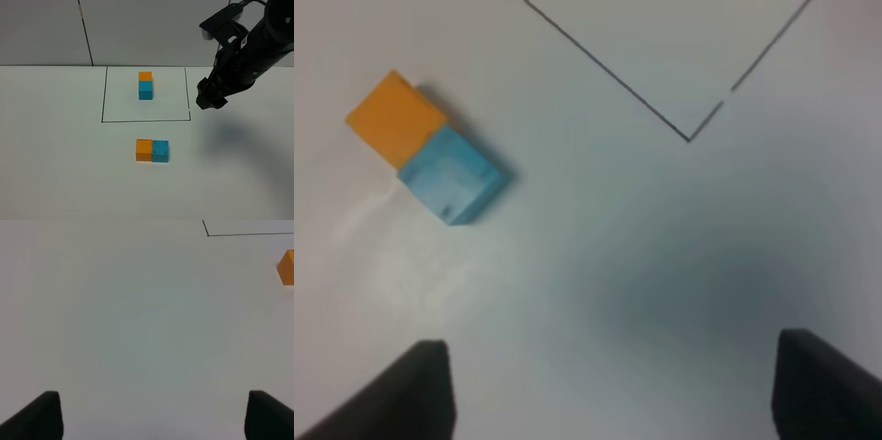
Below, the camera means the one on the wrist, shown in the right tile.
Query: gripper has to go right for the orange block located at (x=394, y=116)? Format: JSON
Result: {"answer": false}
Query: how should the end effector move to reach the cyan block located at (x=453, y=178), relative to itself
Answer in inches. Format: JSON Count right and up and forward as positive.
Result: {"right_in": -3.0, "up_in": 0.0, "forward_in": 5.9}
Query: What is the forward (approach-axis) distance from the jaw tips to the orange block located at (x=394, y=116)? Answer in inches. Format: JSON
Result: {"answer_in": 6.4}
